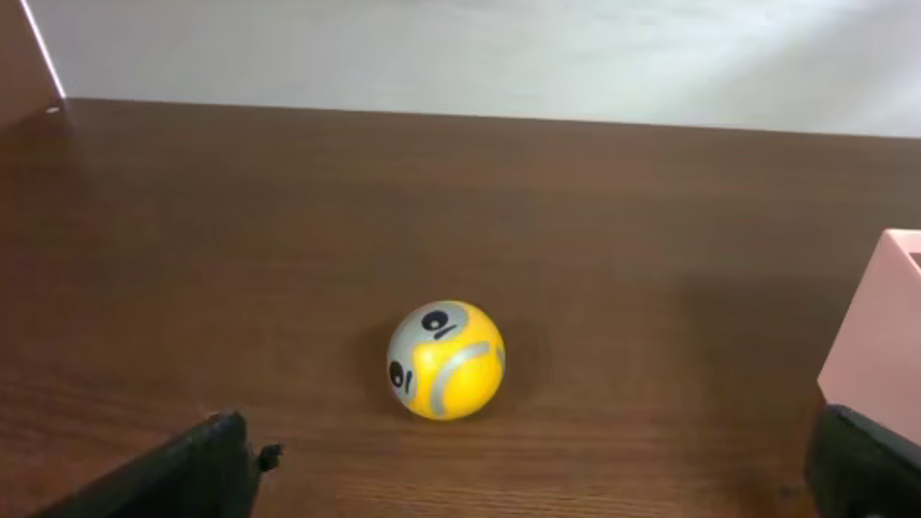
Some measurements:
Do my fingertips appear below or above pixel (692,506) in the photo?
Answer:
Above
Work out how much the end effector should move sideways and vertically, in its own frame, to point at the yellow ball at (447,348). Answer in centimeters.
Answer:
4.3 cm to the left and 9.7 cm down
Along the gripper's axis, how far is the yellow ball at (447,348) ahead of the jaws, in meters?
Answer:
About 0.152 m
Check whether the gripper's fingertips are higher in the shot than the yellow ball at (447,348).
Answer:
No
